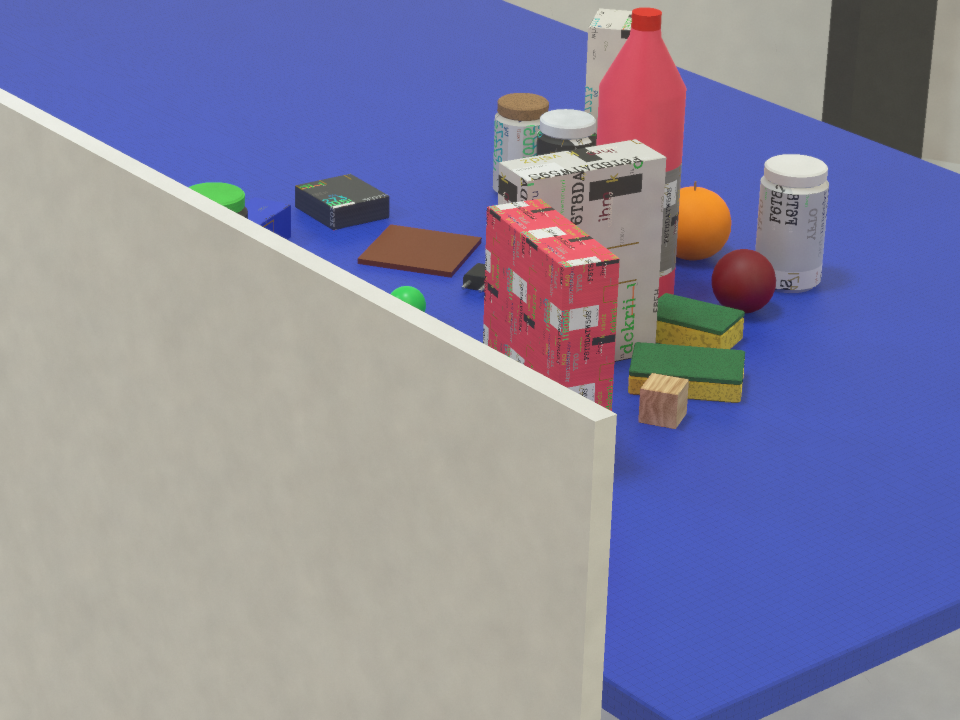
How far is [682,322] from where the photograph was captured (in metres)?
2.60

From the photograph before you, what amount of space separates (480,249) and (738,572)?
0.74 metres

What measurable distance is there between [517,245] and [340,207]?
0.56 metres

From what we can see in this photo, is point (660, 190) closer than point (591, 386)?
No

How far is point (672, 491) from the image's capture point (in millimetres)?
2332

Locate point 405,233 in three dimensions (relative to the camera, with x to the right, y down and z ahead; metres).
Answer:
(-0.082, -0.139, 2.861)

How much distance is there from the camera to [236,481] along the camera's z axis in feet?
7.19

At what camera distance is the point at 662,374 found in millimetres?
2499

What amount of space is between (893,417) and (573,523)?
729 millimetres

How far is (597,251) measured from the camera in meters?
2.31

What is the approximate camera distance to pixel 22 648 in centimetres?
260.7

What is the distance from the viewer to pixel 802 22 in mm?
5660

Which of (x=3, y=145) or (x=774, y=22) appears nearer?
(x=3, y=145)

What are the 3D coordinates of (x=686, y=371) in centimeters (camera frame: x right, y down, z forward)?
(19.8, 1.1, 250.5)

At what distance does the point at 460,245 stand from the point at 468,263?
37mm

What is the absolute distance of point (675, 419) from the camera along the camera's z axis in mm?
2443

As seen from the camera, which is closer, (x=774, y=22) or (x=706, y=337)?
(x=706, y=337)
